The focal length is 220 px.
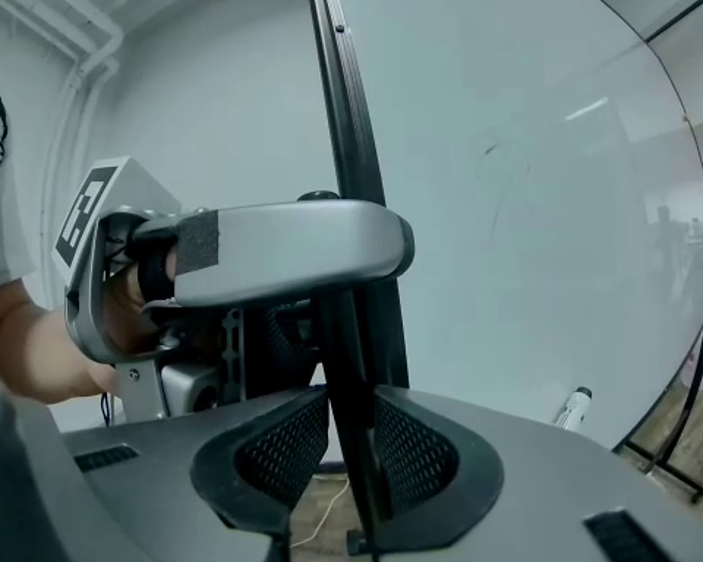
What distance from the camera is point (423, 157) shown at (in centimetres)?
73.3

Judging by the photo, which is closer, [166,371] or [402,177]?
[166,371]

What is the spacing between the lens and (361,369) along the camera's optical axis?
111 mm

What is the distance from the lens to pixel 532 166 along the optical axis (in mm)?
729

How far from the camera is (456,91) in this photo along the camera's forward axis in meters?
0.717

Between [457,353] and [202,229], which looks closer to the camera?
[202,229]

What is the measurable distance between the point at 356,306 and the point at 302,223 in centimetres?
5.2

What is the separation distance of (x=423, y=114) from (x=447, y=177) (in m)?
0.283

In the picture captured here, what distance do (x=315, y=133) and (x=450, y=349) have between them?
3.320 ft

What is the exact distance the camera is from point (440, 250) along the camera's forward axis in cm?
75.5

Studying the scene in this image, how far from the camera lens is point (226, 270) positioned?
75mm

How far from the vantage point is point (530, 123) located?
0.719 meters

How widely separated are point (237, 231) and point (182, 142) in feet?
4.037

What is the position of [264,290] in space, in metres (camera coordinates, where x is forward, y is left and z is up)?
(0.075, 0.031, -0.003)

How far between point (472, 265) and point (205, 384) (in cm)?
85.0

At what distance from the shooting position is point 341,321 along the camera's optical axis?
111 mm

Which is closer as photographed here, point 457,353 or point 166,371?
point 166,371

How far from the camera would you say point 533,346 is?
78.6 centimetres

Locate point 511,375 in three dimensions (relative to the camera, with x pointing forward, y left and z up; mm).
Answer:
(799, -699, -421)

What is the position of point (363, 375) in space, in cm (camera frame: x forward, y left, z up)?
(11.1, -0.6, -5.0)

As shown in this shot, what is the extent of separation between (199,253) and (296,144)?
922 millimetres
